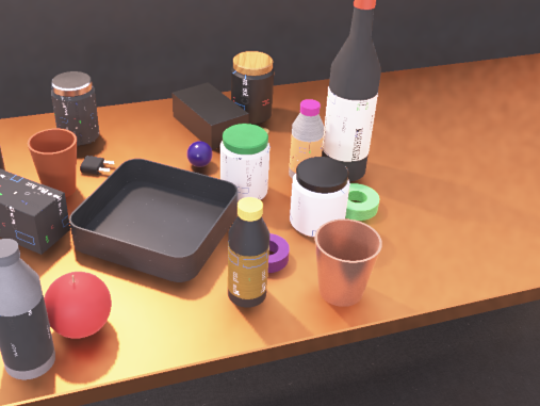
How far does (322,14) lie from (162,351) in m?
0.961

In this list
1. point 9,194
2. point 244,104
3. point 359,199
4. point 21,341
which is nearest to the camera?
point 21,341

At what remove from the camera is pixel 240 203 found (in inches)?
32.76

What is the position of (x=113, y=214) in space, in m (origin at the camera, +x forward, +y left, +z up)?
(1.033, 0.235, -0.018)

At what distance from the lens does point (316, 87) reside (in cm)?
138.8

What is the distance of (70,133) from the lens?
1047 millimetres

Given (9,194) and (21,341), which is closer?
(21,341)

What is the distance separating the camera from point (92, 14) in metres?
1.375

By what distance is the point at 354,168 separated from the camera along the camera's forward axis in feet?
3.677

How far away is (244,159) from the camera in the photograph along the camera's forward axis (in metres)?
1.016

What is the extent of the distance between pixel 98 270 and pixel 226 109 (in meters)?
0.398

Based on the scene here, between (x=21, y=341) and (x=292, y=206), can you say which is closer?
(x=21, y=341)

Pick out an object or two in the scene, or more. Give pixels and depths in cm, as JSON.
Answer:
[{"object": "bottle", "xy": [18, 312], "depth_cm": 72.9}, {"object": "plug", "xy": [95, 165], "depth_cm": 111.0}, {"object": "box", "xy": [207, 113], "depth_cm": 118.9}]

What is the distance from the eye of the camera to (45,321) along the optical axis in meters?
0.770

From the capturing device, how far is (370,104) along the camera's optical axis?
3.466 feet

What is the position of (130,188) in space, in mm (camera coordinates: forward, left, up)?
(1088, 220, 24)

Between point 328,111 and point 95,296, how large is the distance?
1.560 ft

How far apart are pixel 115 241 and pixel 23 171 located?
28.9 cm
